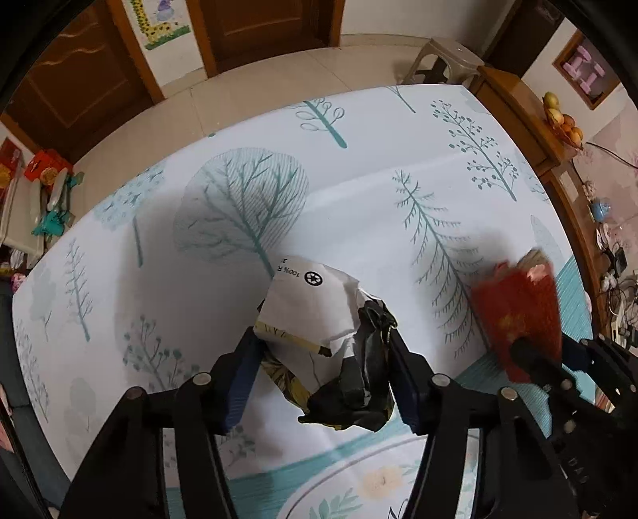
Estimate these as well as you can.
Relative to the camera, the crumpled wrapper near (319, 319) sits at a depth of 9.3 cm.
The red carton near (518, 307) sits 10.6 cm from the camera.
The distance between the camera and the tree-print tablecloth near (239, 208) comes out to 14.8 cm.
